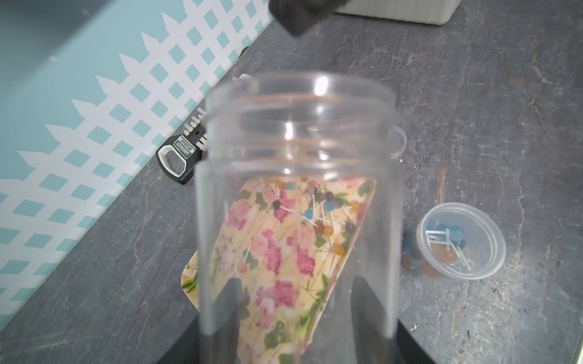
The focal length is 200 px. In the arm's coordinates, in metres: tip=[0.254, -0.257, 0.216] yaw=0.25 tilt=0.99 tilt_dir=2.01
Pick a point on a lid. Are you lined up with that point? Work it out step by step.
Lid: at (460, 239)
Going straight down, the gripper lands at: (294, 291)
Error right in the image ≈ 0.112 m
Error up in the image ≈ 0.034 m
Image right, in the arm's axes = (cos(yaw), sin(yaw)) = (cos(0.25), sin(0.25)) = (0.969, 0.247)
Image up, in the arm's axes = (-sin(yaw), cos(yaw)) = (-0.247, 0.969)
Move = error right * image right + error up * image up = 0.112 * (0.969, 0.247) + 0.034 * (-0.247, 0.969) = (0.100, 0.061) m
Target = tip + move = (0.254, -0.257) + (0.100, 0.061) = (0.354, -0.196) m
Distance to move = sqrt(0.100^2 + 0.061^2) = 0.117 m
Lined up (within 0.02 m)? 0.117 >= 0.02, so no
